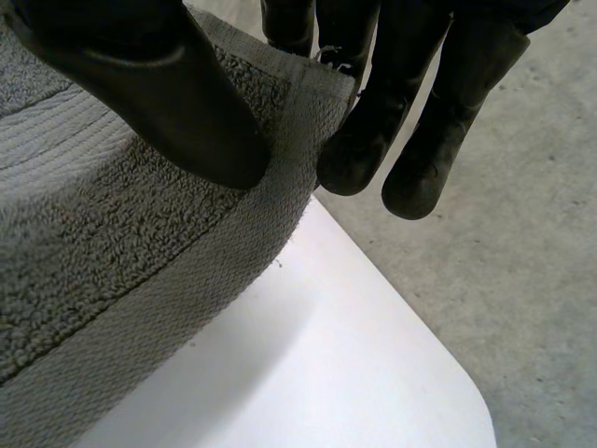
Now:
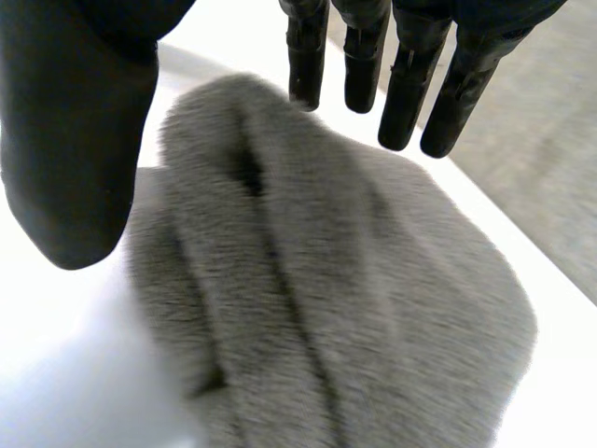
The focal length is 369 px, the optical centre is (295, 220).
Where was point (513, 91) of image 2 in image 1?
out of view
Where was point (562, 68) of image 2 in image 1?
out of view
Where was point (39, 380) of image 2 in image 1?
out of view
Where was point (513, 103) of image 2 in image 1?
out of view
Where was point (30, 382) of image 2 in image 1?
out of view
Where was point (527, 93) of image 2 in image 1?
out of view
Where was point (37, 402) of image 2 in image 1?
out of view
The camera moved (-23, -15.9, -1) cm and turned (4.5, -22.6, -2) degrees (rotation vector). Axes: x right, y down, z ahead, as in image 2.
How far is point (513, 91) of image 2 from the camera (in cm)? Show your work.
Same point in image 1: out of view, so can't triangulate
Estimated depth ≈ 57.5 cm
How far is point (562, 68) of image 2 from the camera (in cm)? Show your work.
Same point in image 1: out of view, so can't triangulate
Estimated depth ≈ 53.1 cm
